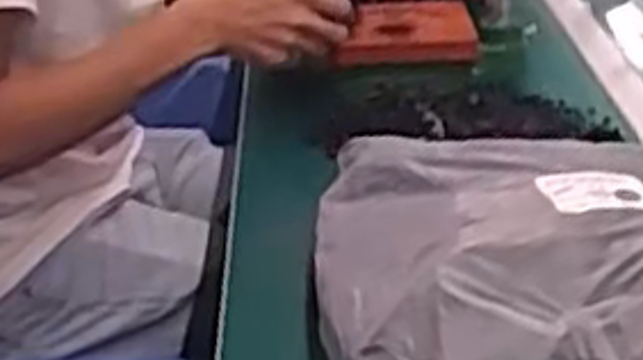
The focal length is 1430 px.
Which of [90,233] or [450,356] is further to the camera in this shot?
[90,233]

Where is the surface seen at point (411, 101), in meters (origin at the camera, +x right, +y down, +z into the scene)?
(0.082, -0.072, 1.308)

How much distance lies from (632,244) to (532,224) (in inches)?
2.37

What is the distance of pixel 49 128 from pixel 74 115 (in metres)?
0.027

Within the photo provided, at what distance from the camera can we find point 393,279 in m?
0.833

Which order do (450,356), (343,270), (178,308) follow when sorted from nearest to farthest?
(450,356) < (343,270) < (178,308)

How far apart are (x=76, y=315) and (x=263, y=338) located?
0.488 m

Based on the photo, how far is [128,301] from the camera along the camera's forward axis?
1.356 metres

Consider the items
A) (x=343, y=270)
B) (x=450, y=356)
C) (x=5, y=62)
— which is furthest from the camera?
(x=5, y=62)

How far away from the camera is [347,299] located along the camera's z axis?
2.798 feet

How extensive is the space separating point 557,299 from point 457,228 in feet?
0.249

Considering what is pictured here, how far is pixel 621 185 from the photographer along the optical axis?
0.920m

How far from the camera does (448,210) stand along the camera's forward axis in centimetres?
89.7

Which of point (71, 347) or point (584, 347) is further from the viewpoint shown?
point (71, 347)

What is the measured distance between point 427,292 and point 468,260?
3.2 centimetres

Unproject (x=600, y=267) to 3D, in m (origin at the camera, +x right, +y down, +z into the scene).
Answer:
(0.163, 0.051, 0.835)

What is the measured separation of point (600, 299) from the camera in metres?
0.814

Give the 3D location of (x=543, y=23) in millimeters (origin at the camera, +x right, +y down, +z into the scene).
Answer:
(220, -155, 1417)

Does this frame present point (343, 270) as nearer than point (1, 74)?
Yes

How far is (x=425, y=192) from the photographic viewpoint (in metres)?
0.948

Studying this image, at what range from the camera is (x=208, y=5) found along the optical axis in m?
1.272

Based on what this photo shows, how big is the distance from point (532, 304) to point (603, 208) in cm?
11.2

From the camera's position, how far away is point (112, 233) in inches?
57.00
